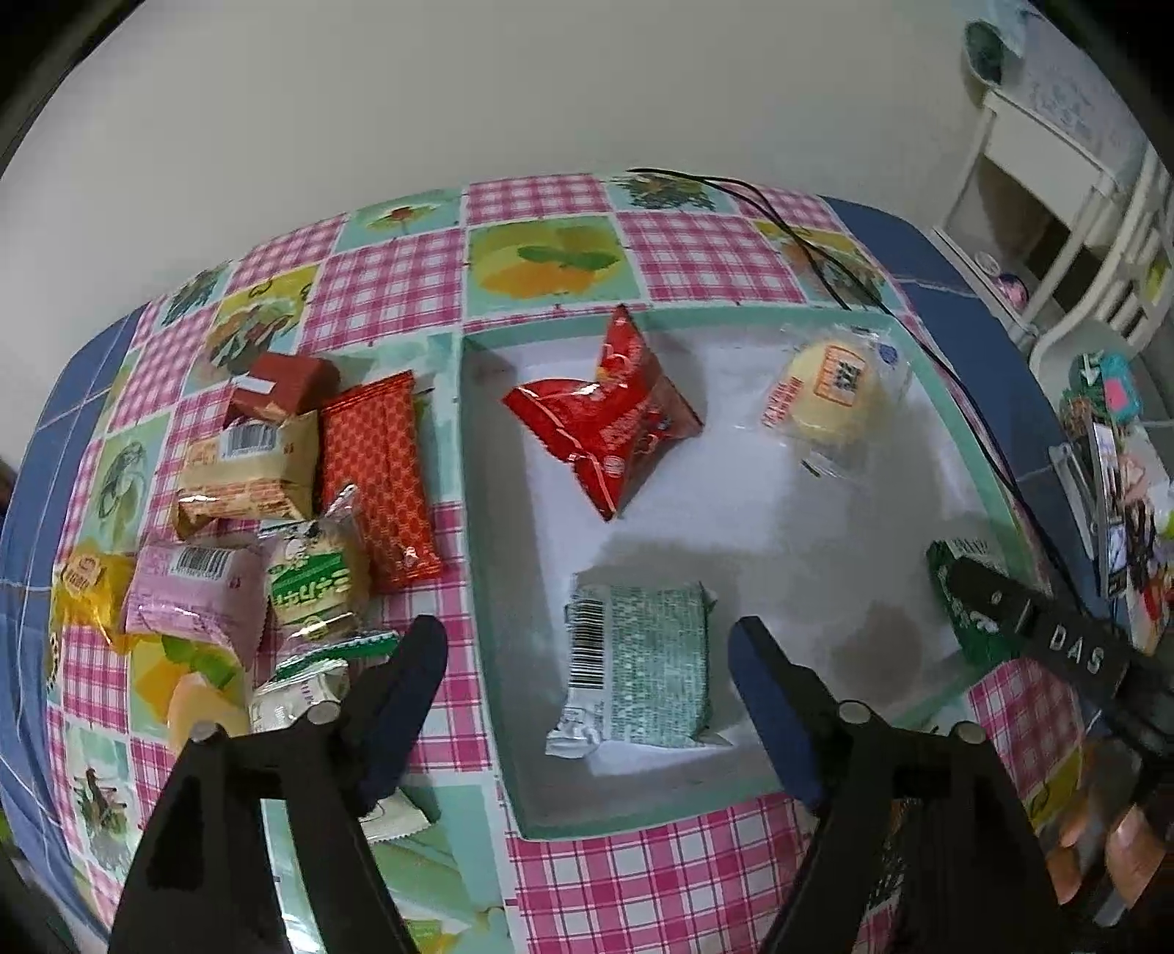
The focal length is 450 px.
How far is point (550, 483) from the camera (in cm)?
21.3
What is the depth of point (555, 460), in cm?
21.8
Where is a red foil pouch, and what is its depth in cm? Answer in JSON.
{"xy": [609, 425], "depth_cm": 17.9}
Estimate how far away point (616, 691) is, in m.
0.147
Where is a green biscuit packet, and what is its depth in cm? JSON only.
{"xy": [637, 684], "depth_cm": 14.9}
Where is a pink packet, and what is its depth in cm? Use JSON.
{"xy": [226, 604], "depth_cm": 15.6}
